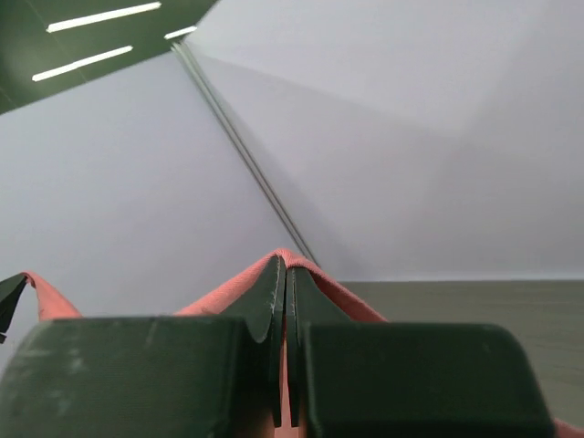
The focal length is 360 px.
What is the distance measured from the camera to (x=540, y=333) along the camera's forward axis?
715 millimetres

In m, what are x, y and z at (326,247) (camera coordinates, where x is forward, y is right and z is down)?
(1.233, 0.113, 0.100)

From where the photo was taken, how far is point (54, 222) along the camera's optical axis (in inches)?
32.02

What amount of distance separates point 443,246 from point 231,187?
25.50 inches

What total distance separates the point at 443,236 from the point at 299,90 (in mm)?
532

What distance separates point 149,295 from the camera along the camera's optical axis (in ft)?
3.046

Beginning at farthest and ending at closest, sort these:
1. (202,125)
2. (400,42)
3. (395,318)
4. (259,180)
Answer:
(259,180) → (202,125) → (395,318) → (400,42)

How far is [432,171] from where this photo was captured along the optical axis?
0.837 meters

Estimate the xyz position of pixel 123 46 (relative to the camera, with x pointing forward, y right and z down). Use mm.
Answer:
(2578, -1237, -1257)

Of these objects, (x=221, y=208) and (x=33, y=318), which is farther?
(x=221, y=208)

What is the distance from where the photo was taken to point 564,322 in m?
0.707

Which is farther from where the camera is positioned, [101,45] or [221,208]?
[101,45]

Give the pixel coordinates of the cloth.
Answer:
(347,297)

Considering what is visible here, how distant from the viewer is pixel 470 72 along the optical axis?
674 mm

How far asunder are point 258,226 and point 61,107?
628 millimetres

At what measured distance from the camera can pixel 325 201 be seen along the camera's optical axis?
3.612ft

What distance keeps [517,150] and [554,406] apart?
46.6 centimetres

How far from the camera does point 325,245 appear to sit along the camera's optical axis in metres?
1.227
